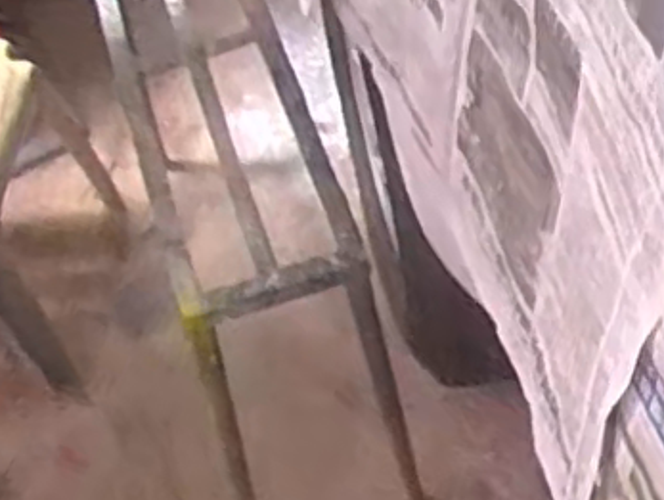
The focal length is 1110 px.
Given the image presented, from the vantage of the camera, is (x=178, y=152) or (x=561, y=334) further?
(x=178, y=152)

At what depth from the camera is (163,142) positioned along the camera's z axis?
6.978 ft

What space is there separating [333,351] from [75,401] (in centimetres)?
42.7

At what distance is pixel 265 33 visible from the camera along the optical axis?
148.7cm

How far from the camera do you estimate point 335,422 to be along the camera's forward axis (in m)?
1.757

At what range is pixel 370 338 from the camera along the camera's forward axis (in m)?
1.285

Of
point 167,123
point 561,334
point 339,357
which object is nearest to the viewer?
point 561,334

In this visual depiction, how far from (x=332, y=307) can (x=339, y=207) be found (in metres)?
0.611

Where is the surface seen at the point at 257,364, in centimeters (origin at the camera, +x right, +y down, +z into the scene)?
(-12.0, 18.5, 178.8)

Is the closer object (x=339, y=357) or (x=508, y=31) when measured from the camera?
(x=508, y=31)

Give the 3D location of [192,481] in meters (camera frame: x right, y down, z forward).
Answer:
(-0.215, 0.356, 1.714)

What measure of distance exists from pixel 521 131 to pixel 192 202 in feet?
5.086

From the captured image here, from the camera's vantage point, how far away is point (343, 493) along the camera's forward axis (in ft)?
5.539

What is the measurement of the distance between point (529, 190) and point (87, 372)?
1.292m

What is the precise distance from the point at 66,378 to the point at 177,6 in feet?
2.143

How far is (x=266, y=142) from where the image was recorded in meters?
2.181

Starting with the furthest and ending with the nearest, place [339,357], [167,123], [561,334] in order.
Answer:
[167,123], [339,357], [561,334]

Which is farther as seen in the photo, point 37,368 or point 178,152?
point 178,152

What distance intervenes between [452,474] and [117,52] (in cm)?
77.7

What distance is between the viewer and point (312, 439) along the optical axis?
5.730 feet

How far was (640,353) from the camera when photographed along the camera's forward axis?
1.673 ft

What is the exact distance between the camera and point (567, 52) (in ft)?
1.912

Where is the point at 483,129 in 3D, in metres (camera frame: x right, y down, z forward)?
(0.105, -0.084, 0.769)
